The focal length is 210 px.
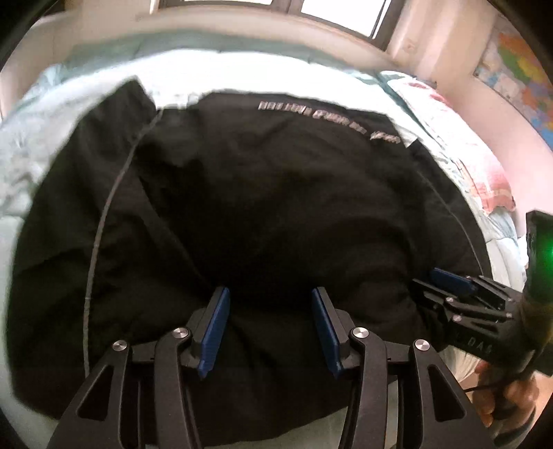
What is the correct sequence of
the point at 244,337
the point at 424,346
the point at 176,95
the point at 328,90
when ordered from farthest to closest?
the point at 328,90
the point at 176,95
the point at 244,337
the point at 424,346

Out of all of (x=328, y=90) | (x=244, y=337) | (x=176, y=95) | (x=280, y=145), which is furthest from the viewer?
(x=328, y=90)

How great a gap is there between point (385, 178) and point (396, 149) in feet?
0.195

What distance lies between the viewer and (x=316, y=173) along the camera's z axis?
5.82 inches

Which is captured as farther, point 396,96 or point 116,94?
point 396,96

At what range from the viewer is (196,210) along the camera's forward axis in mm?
130

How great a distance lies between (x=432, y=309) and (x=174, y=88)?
1.863 ft

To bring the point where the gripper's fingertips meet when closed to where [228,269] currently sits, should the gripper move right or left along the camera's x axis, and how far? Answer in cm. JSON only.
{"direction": "left", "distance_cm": 2.7}

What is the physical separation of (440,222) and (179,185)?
1.000 ft

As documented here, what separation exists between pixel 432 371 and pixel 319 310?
0.062m

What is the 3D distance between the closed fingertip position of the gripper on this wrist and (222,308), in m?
0.040

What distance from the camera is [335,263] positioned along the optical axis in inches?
5.26

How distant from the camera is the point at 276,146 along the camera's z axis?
153mm

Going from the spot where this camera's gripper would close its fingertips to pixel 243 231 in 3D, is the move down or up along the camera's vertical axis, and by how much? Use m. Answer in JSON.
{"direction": "up", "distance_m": 0.036}

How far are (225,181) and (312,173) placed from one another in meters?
0.061

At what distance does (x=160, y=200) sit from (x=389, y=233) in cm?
17.3

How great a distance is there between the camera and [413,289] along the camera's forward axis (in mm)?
155

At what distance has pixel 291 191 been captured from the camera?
14.0cm

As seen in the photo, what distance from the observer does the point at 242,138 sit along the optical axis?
0.151m

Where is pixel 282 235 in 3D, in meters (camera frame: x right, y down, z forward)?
(0.005, 0.000, 0.129)

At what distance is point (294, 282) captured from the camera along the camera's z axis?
130 mm

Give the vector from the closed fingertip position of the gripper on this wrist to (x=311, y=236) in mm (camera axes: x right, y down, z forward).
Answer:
(23, -34, 1)

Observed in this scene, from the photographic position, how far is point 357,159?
17.4 centimetres

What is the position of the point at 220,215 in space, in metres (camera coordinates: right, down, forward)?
(-0.033, -0.012, 0.129)

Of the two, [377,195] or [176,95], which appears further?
[176,95]

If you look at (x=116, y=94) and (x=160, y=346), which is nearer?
(x=160, y=346)

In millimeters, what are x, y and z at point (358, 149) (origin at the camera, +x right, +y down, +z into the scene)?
(81, -81, 182)
